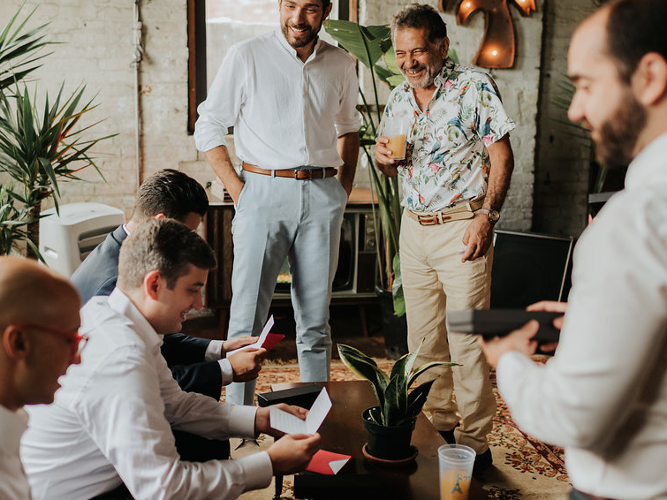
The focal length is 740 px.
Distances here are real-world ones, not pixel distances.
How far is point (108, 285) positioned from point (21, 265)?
0.94 m

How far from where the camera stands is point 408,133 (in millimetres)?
3066

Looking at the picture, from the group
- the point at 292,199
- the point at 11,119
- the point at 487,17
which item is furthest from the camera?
the point at 487,17

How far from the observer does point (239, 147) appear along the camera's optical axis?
3080mm

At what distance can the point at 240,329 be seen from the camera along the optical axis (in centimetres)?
302

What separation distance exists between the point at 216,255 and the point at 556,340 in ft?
11.2

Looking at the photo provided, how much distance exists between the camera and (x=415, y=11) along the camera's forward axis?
9.34ft

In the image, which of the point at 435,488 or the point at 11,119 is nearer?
the point at 435,488

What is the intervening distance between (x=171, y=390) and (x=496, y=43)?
3732 mm

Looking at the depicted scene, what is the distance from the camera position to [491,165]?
115 inches

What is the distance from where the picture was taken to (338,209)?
308 cm

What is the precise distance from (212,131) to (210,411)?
138cm

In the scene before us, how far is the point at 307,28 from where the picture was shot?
9.71 feet

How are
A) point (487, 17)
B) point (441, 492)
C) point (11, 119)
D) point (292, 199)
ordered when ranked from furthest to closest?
point (487, 17) → point (11, 119) → point (292, 199) → point (441, 492)

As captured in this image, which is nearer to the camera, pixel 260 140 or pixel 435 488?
pixel 435 488

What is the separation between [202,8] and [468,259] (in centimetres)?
288

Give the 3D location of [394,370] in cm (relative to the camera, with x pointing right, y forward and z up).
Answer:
(17, 209, -34)

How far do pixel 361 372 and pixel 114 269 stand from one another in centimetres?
82

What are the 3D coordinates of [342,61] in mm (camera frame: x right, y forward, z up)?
(38, 3170, 817)

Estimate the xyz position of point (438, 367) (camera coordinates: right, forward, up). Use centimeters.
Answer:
(44, 315, -50)

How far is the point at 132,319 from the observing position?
1.72 meters

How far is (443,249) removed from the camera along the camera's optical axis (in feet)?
9.83
